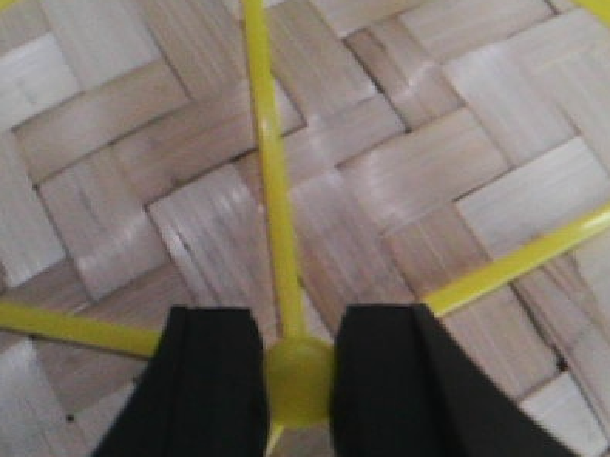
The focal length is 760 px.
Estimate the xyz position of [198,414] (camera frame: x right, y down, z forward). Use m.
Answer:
(-0.013, 0.022, 0.093)

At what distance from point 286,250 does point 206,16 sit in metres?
0.05

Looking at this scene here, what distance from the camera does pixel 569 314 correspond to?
0.14 metres

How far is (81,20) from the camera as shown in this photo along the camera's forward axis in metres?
0.15

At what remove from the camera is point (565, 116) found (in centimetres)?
14.9

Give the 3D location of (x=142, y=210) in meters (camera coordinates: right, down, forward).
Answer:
(-0.030, -0.003, 0.141)

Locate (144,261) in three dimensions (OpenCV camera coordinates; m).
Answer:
(-0.029, 0.006, 0.138)

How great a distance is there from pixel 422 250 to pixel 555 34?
5.4 cm

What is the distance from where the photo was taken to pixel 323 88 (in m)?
0.15

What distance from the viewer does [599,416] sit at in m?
0.14

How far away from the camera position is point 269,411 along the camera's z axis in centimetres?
11.1

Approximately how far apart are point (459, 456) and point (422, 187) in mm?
67

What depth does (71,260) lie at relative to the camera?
13.9cm

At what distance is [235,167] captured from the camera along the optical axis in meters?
0.14

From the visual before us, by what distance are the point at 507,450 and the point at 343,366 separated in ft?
0.09

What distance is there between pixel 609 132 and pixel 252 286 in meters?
0.08

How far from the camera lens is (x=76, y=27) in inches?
5.95

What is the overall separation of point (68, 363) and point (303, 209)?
49 mm
